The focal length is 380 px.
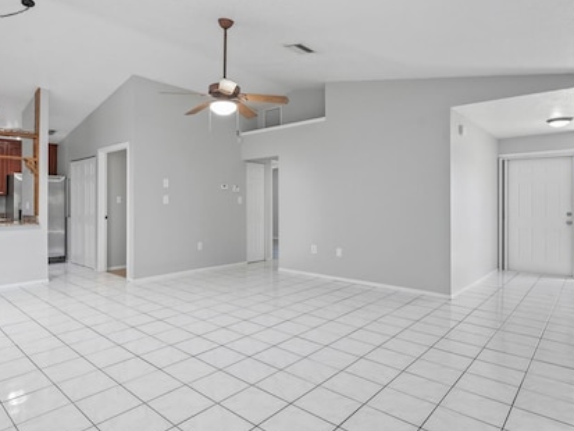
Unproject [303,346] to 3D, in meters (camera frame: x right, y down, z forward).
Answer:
(0.11, 1.08, 3.27)

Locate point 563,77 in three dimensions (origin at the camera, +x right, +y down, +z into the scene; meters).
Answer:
(2.71, -1.40, 4.28)

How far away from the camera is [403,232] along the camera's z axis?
17.6 feet

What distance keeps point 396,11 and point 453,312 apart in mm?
3124

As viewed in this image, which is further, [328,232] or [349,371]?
[328,232]

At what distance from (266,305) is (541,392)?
8.32ft

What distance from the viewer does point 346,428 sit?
2163mm

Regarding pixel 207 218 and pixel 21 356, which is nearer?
pixel 21 356

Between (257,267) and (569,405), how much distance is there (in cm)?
488

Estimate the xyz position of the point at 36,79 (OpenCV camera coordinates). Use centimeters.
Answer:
(-355, -192, 489)

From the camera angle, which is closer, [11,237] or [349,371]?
[349,371]

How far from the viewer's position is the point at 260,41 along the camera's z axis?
13.7ft

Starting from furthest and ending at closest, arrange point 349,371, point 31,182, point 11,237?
point 31,182
point 11,237
point 349,371

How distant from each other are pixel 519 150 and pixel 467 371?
17.0ft

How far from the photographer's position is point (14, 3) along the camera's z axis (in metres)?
3.31

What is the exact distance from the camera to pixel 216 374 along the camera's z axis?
8.75 ft

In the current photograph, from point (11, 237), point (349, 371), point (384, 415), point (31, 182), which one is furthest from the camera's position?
point (31, 182)

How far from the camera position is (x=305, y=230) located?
6.26m

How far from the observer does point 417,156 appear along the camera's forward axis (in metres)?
5.23

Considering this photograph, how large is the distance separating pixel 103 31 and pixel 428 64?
3702 mm

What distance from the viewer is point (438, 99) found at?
5036mm

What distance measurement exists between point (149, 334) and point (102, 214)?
3.31m

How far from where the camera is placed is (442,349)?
340 cm
